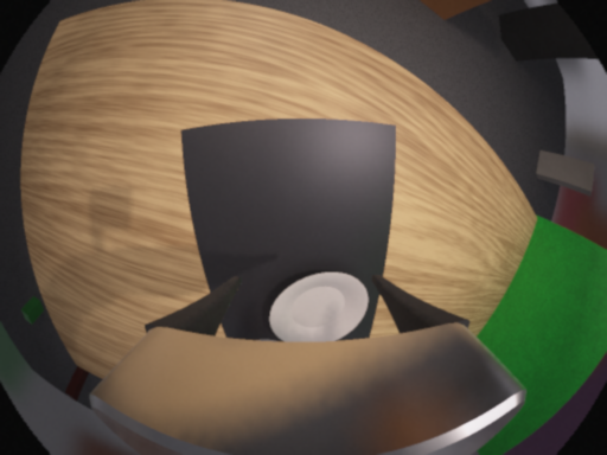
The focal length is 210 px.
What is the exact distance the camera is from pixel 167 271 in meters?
0.248

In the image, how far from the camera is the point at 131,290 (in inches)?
9.61

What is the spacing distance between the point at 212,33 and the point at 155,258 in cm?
30.0

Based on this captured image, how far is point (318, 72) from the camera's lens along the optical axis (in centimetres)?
20.3

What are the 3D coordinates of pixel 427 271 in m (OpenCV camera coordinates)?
(0.237, 0.085, 0.350)

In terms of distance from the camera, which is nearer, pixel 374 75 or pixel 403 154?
pixel 374 75

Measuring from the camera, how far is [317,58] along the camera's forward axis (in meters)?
0.196

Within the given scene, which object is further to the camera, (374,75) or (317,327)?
(317,327)

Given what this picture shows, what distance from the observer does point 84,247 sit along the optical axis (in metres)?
0.203

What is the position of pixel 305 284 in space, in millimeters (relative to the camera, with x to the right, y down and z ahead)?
(2, 78, 281)

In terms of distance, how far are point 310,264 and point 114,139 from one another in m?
0.317

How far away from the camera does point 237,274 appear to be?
0.886 ft

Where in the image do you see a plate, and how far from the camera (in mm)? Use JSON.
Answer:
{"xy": [319, 308], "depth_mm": 314}

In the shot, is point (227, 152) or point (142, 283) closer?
point (227, 152)

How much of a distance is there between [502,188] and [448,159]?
23.8 cm

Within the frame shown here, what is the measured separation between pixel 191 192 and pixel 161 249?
0.091m

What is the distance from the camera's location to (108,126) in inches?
6.48

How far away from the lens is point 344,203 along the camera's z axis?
266 millimetres
